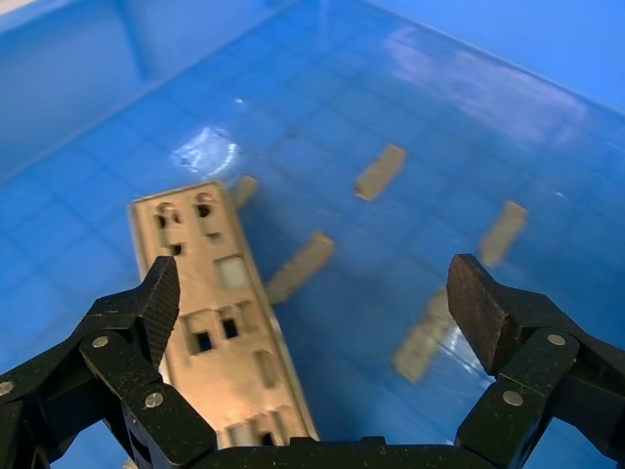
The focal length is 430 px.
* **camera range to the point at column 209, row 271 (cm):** 17.7
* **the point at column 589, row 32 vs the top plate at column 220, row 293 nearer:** top plate at column 220, row 293
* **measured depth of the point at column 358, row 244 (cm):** 21.3
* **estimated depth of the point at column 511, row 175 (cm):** 24.8
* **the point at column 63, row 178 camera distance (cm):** 22.4
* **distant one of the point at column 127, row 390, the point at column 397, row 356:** point at column 397, row 356
